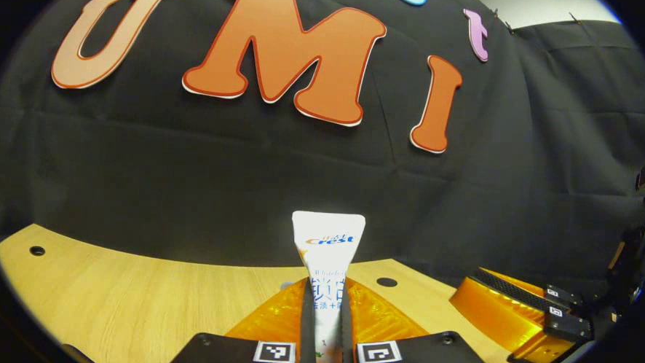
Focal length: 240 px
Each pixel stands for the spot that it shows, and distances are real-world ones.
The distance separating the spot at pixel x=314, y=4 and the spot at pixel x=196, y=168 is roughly 485 mm.
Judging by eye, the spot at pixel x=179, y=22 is 284 mm from the camera.
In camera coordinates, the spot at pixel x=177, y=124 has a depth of 365 mm.
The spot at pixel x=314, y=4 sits 376 mm from the camera.
